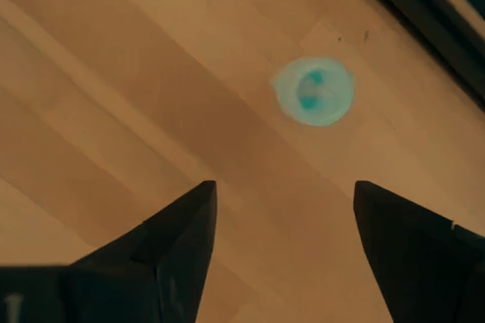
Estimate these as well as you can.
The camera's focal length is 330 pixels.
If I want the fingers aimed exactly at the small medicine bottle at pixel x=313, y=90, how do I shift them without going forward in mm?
16mm right and 24mm up, then it's aligned.
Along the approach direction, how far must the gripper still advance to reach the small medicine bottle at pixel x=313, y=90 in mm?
The small medicine bottle at pixel x=313, y=90 is 48mm ahead.
